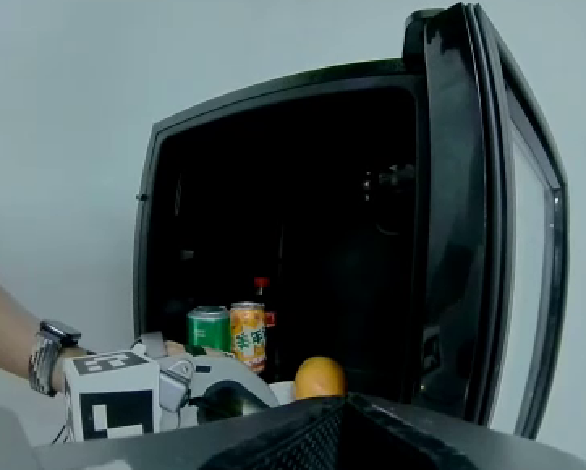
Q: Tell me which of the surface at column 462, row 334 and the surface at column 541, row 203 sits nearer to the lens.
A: The surface at column 462, row 334
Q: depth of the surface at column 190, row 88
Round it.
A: 69 cm
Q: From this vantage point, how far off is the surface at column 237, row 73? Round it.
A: 77 cm
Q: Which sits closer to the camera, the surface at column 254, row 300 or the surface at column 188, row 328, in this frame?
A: The surface at column 188, row 328
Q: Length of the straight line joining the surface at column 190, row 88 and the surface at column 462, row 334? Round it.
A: 86 cm
